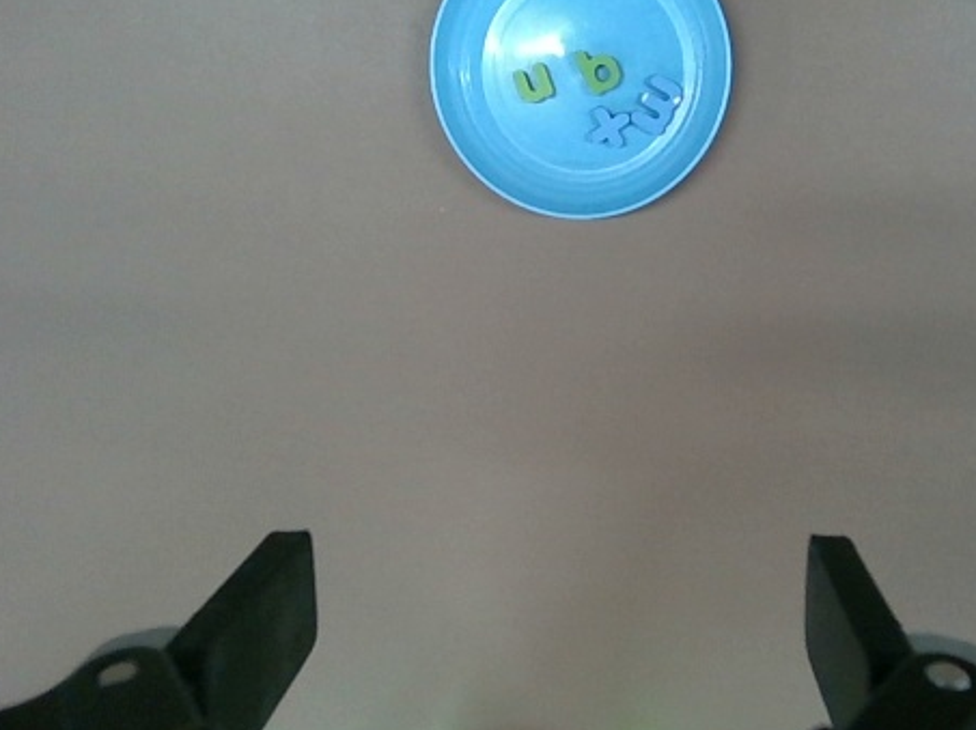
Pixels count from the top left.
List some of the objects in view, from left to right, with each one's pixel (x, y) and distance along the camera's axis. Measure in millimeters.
green letter: [535, 91]; 570 mm
green letter: [604, 74]; 567 mm

